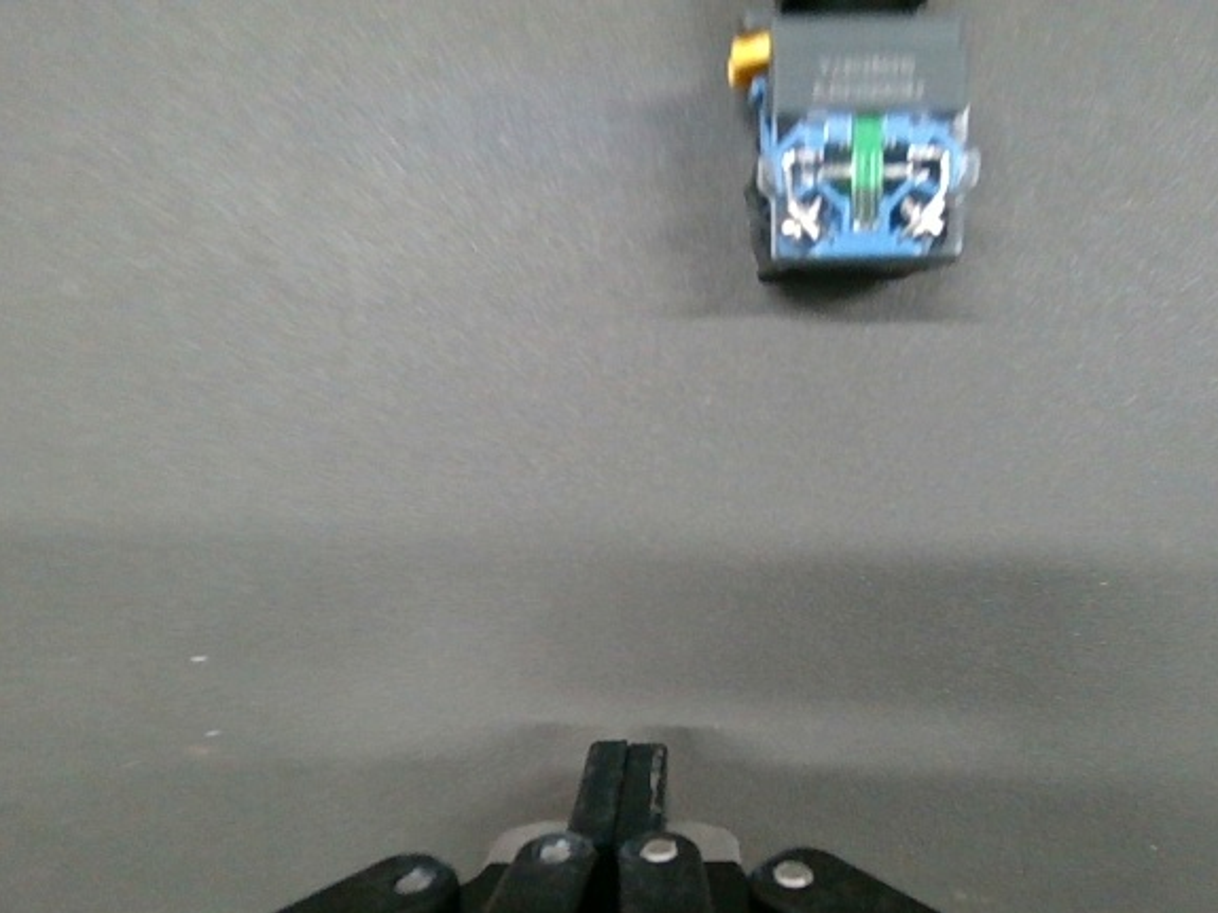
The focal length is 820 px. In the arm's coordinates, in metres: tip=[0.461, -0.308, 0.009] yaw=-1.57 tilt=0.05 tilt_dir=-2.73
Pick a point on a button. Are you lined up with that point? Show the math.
Button: pixel (861, 157)
Spot straight below the gripper: (634, 784)
Error right in the picture ~ 0.042 m
Error up in the picture ~ 0.124 m
Picture right, in the arm's axes = (cos(yaw), sin(yaw)) = (cos(-1.57), sin(-1.57)) = (0.001, -1.000)
Picture up, in the arm's axes = (-sin(yaw), cos(yaw)) = (1.000, 0.001)
Move = error right * picture right + error up * picture up = 0.042 * (0.001, -1.000) + 0.124 * (1.000, 0.001) = (0.124, -0.042) m
Goal = tip + move = (0.461, -0.308) + (0.124, -0.042) = (0.585, -0.350) m
Distance to move = sqrt(0.124**2 + (-0.042)**2) = 0.131 m
Lined up (within 0.02 m)? 0.131 >= 0.02, so no
